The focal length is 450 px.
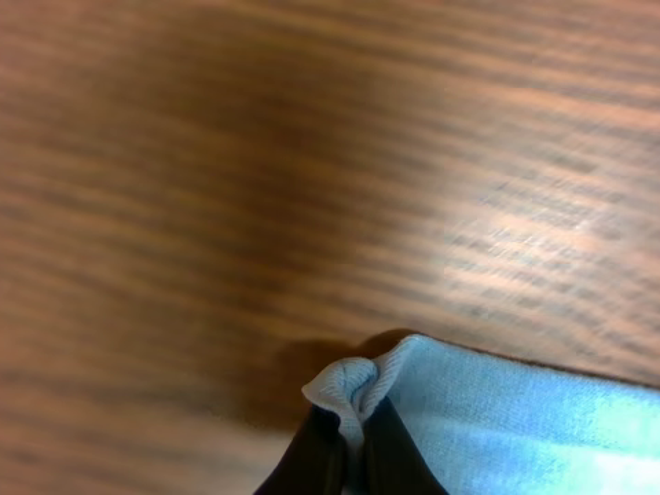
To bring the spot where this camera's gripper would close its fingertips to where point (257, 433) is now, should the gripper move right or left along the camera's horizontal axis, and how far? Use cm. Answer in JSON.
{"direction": "left", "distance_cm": 2.1}

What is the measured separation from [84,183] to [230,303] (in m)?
0.042

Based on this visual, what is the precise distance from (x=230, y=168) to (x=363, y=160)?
2.9 centimetres

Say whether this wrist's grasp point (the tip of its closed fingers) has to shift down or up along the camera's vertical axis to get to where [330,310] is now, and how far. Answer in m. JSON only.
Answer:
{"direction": "up", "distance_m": 0.020}

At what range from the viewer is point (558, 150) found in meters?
0.090

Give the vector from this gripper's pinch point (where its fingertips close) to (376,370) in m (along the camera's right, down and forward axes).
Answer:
(0.005, -0.007, 0.000)

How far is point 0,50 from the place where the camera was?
0.102 meters

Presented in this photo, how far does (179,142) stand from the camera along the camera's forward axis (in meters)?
0.099

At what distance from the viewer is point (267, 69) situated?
0.314ft

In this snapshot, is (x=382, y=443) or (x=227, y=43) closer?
(x=382, y=443)

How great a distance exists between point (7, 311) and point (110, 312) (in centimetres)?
2.5

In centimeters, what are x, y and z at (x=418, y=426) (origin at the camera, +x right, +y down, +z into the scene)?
(1.9, 3.9, 9.6)

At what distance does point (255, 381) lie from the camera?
0.102 meters

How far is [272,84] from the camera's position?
96 millimetres

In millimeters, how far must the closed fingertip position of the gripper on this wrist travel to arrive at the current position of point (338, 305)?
22

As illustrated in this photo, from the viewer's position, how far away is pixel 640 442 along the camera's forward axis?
0.090 metres

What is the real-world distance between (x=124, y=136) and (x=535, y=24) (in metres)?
0.090

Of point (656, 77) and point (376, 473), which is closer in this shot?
point (376, 473)

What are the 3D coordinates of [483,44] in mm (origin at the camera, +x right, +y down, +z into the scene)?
(32, -42, 90)

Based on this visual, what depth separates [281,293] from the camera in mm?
99

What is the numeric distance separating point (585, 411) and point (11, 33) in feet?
0.487

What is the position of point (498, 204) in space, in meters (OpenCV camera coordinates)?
(0.036, -0.009, 0.093)

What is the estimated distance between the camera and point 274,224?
0.098 m

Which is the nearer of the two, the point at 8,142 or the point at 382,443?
the point at 382,443

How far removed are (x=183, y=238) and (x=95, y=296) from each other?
0.025m
